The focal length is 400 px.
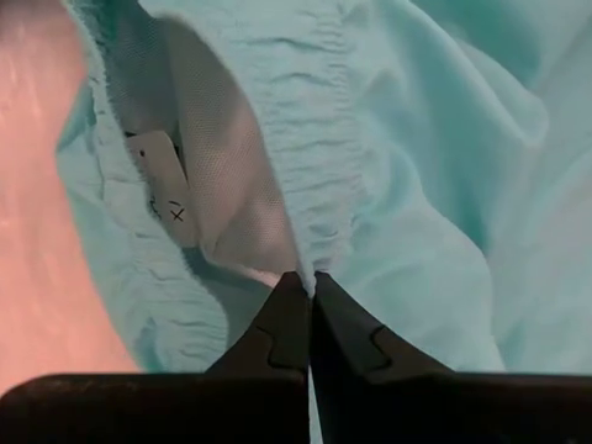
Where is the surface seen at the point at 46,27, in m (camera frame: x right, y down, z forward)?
(-0.110, -0.085, 0.168)

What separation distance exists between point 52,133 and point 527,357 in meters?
0.283

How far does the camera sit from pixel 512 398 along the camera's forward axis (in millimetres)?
36

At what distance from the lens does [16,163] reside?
0.572 ft

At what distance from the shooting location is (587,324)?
0.248 m

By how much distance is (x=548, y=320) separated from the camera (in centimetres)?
24.4

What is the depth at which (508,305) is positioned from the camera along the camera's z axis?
0.239 metres

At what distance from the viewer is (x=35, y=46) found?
0.551 ft

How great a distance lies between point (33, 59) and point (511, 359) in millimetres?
294

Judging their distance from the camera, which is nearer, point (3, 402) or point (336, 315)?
point (3, 402)

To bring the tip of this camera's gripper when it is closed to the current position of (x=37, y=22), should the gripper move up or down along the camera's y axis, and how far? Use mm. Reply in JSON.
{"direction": "up", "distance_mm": 106}

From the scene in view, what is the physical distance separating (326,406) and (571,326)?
0.229m

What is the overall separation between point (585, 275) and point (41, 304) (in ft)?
0.982

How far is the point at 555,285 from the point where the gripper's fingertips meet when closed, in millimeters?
201

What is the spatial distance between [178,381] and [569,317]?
275 mm

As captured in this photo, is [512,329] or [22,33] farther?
[512,329]

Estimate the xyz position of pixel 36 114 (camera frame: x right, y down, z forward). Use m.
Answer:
(-0.117, -0.049, 0.173)

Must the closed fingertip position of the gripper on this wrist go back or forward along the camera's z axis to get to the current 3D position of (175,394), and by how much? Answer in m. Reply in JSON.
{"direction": "back", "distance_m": 0.076}

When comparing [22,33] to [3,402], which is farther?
[22,33]

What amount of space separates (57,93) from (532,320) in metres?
0.279

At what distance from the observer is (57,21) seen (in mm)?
169

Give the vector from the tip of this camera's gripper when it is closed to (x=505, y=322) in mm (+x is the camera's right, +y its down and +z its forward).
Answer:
(118, 39, 130)

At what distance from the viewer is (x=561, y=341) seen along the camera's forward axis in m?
0.246

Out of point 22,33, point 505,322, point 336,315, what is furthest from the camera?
point 505,322

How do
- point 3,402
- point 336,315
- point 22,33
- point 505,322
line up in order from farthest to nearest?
1. point 505,322
2. point 22,33
3. point 336,315
4. point 3,402

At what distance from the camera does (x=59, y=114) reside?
175 millimetres

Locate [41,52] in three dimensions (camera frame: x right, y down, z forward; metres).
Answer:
(-0.113, -0.075, 0.169)
